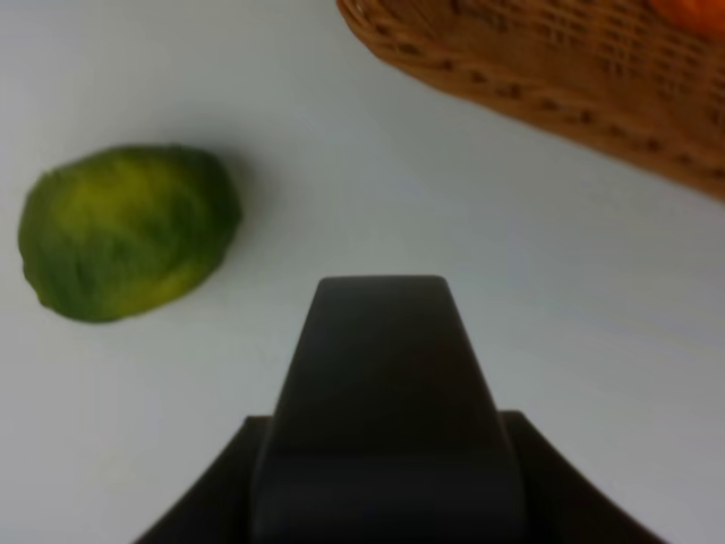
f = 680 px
* **camera depth of the green round fruit:** 24 cm
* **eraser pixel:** No eraser in view
